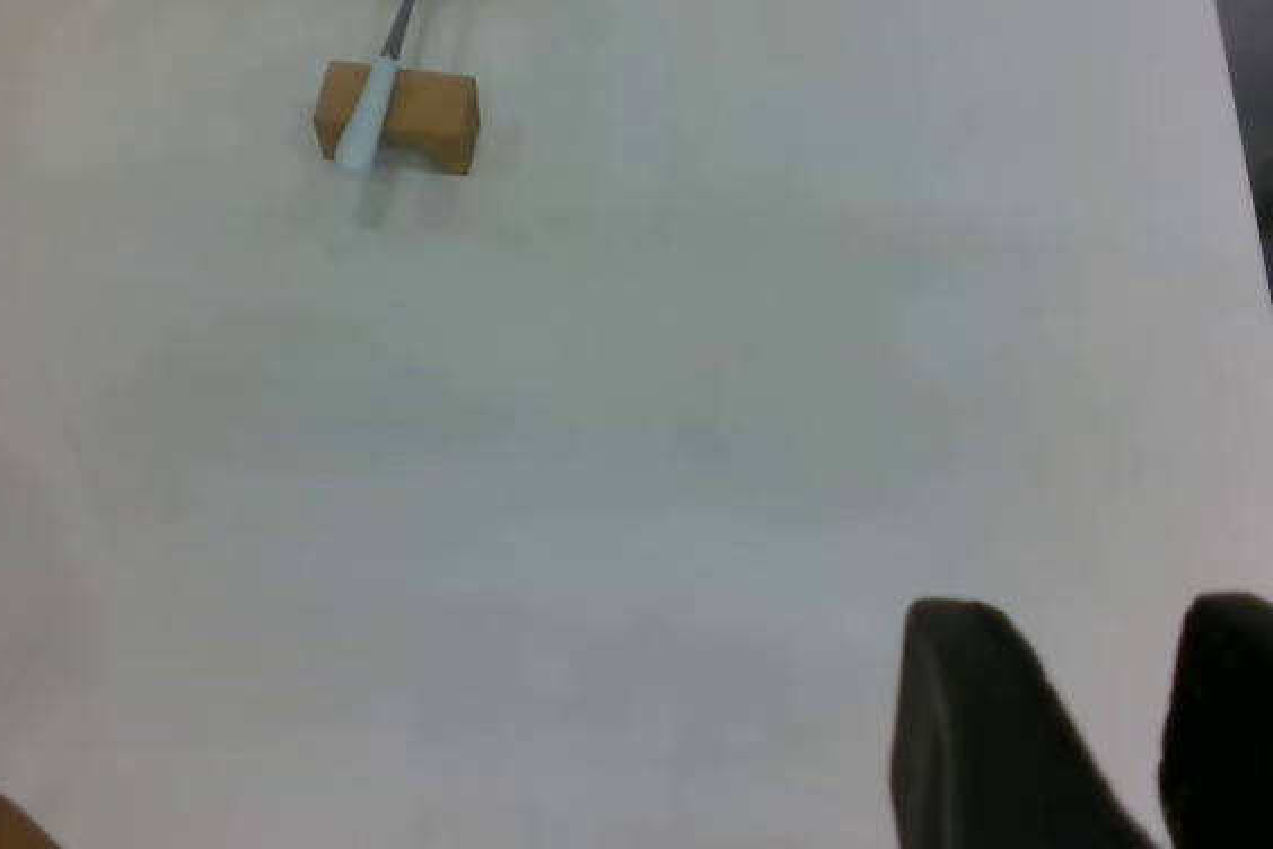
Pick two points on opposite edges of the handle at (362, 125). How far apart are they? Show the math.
Actual size ≈ 4.9 cm
Edges: (350, 170), (383, 55)
Apparent size = √((383 - 350)² + (170 - 55)²) = 120 px
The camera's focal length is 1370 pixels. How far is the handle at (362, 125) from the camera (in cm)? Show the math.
Depth = focal length · actual size / apparent size = 1370 · 4.9 / 120 = 55.9 cm
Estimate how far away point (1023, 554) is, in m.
0.49
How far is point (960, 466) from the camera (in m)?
0.50
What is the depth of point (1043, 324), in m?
0.53
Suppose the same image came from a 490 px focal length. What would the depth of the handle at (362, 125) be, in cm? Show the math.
Depth = focal length · actual size / apparent size = 490 · 4.9 / 120 = 20.0 cm
